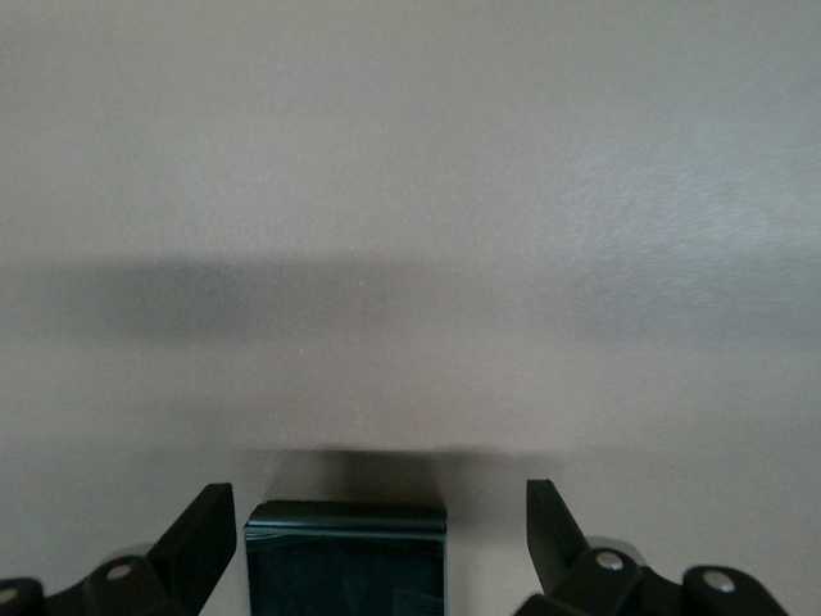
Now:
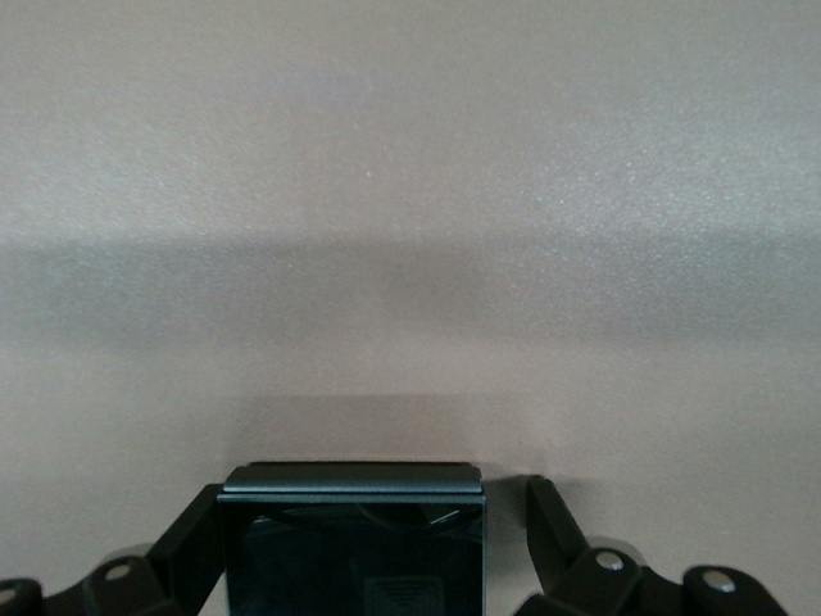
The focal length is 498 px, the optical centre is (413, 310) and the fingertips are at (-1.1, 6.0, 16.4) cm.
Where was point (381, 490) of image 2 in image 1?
[364, 522]
